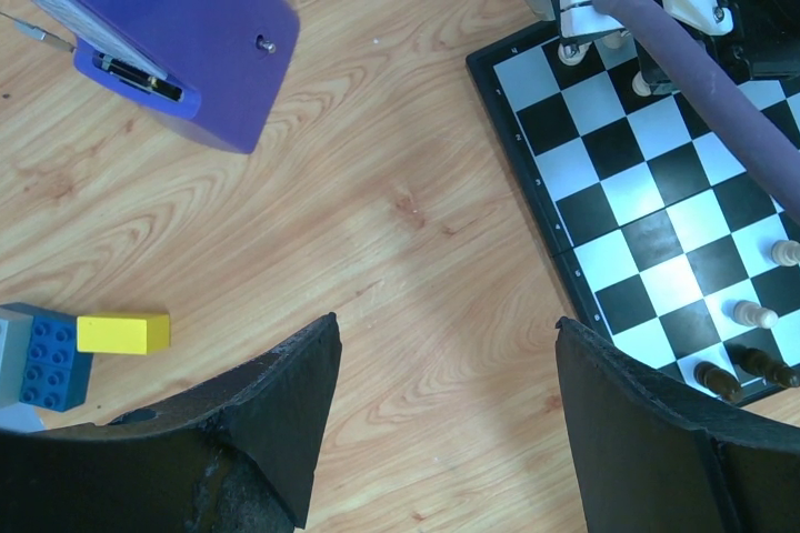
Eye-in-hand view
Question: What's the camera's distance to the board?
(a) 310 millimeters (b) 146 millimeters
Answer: (a)

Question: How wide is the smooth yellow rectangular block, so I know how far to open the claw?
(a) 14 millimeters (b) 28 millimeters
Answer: (b)

